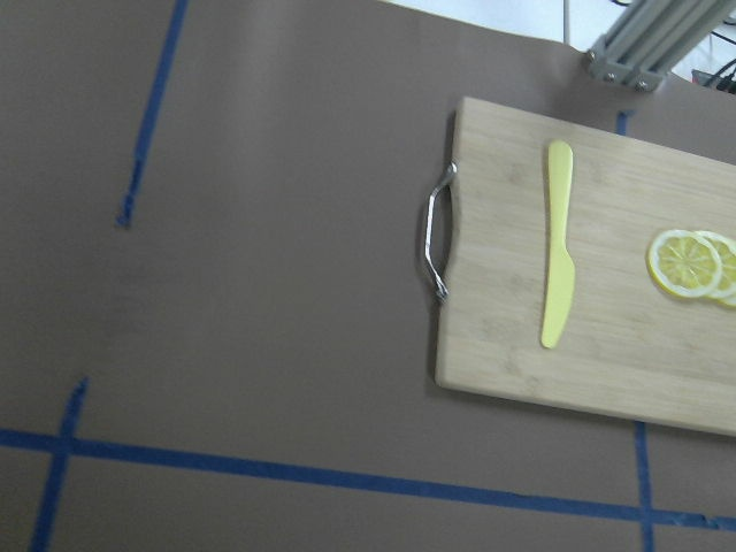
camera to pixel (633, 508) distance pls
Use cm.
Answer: 39.2 centimeters.
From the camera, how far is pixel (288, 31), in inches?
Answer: 18.2 inches.
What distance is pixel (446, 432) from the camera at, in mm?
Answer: 383 millimeters.
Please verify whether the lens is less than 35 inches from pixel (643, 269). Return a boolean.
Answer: True
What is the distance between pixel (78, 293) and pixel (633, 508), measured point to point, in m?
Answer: 0.424 meters.
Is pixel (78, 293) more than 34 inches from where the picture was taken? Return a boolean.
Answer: False
